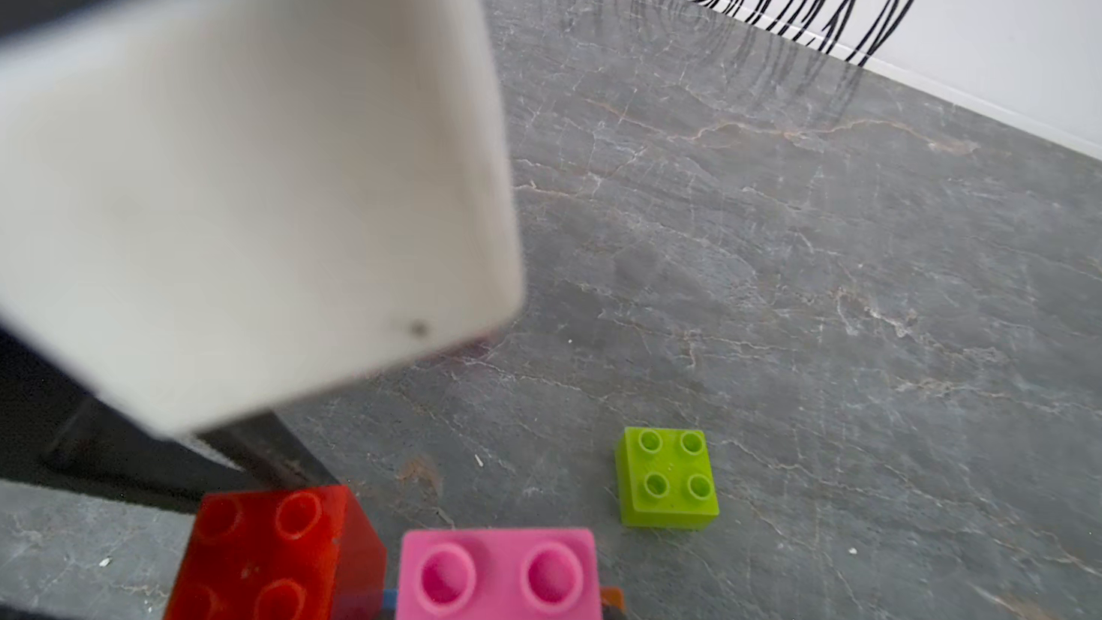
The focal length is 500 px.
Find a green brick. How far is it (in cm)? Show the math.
Location: (662, 459)
Opposite edges: (618, 478), (713, 478)
Apparent span = 713 − 618 = 95 px
Real span ≈ 3.4 cm
Depth = focal length × real span ÷ apparent span = 500 × 3.4 ÷ 95 = 17.9 cm
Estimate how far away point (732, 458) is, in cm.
21.6
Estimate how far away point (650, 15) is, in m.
0.417
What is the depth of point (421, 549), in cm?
8.1
